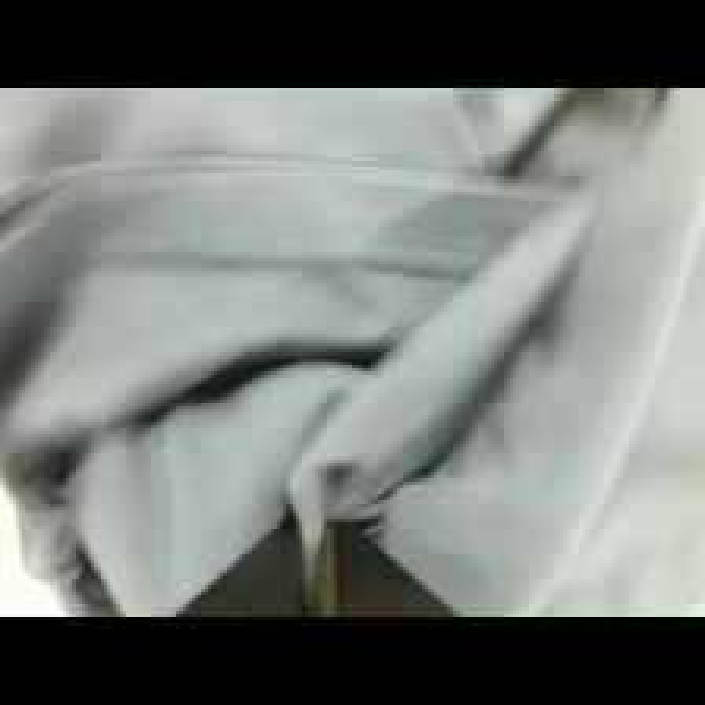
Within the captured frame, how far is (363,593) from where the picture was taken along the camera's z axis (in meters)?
0.142

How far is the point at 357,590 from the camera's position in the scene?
0.144 m

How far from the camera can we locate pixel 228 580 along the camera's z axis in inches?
5.68

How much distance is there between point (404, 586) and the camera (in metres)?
0.144
